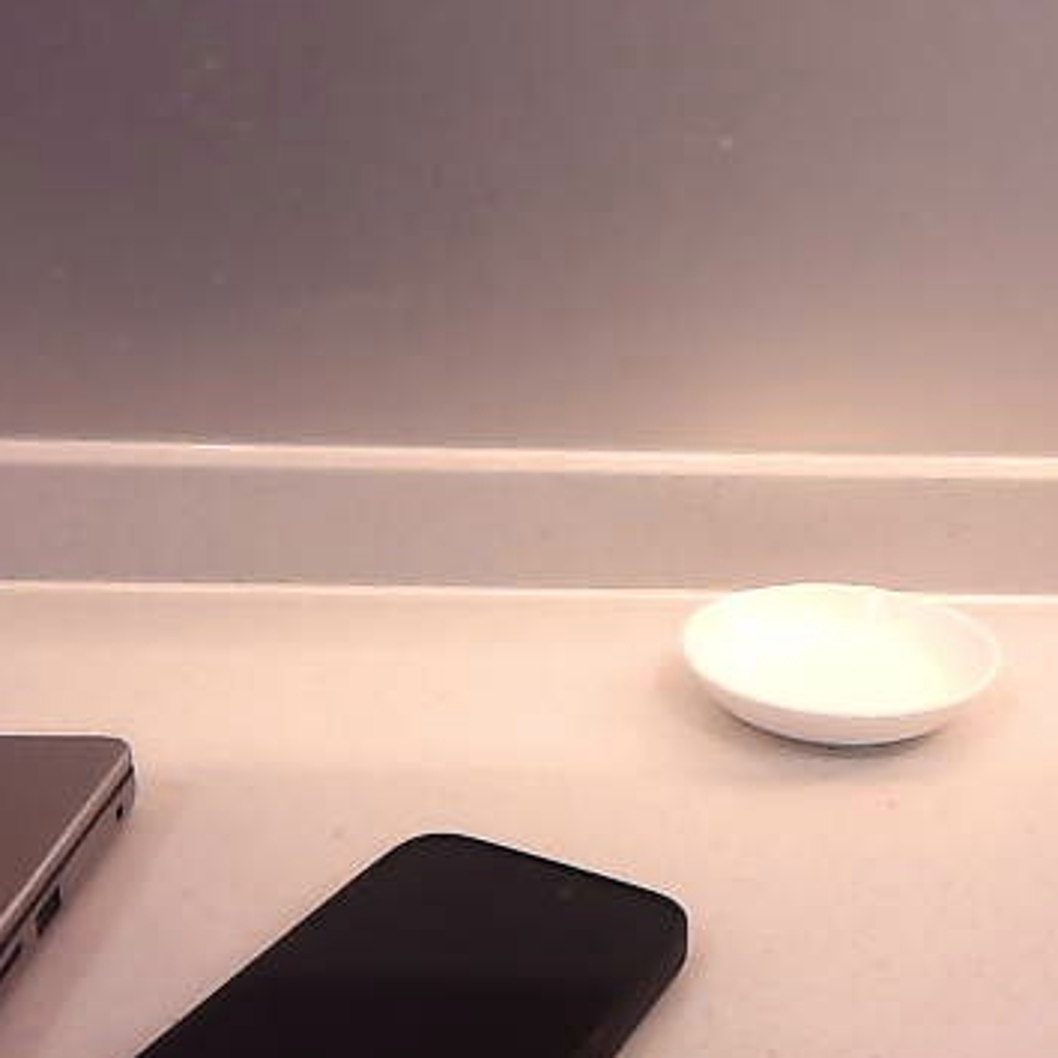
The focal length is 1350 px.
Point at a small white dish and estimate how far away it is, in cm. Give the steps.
Location: (835, 664)
Edges: (688, 663), (999, 663)
Size in the image = 999 − 688 = 311 px
Real size ≈ 10.0 cm
Distance from the camera = focal length × real size / size in the image = 1350 × 10.0 / 311 = 43.4 cm
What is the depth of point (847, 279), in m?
0.505
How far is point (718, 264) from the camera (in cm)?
50.2
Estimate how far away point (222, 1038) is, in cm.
27.6
